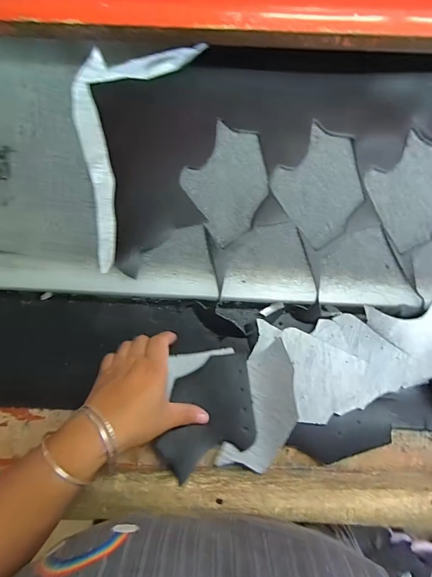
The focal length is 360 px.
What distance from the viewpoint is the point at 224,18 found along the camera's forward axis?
39.7cm

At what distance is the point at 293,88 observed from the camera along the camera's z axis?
0.459m

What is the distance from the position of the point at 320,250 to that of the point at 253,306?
0.107 meters

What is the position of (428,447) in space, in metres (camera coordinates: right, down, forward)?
(0.249, 0.186, 0.418)

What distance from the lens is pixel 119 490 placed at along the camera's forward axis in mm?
365

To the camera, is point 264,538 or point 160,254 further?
point 160,254

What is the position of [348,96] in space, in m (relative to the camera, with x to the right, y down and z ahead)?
(0.170, -0.245, 0.456)

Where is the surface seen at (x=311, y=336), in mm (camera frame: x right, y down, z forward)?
(117, 58, 437)

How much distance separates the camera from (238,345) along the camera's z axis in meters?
0.444

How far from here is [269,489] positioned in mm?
378

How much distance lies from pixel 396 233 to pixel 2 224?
475 mm

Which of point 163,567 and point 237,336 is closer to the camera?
point 163,567

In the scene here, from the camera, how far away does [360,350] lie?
16.91 inches

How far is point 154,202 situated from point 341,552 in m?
0.379

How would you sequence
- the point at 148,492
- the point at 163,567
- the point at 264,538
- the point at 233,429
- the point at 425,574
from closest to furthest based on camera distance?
the point at 163,567 < the point at 264,538 < the point at 148,492 < the point at 233,429 < the point at 425,574

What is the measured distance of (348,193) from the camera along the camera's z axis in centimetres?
44.1

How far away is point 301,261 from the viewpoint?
428mm

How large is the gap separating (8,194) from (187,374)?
1.004ft

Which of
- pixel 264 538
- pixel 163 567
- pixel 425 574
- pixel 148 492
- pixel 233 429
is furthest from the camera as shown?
pixel 425 574

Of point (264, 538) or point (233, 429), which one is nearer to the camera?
point (264, 538)

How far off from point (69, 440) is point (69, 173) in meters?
0.305

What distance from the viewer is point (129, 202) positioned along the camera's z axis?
0.436 meters

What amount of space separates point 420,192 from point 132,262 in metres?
0.366
